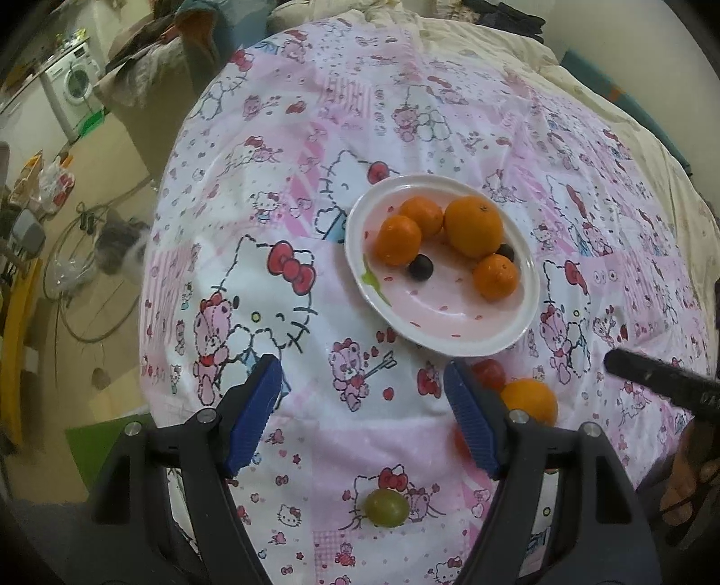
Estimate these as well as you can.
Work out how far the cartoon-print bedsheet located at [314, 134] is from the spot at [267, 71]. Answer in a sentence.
It comes to 159mm.

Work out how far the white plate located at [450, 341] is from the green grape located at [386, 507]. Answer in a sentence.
It comes to 137mm.

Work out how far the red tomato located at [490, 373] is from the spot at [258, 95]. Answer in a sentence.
It comes to 436mm.

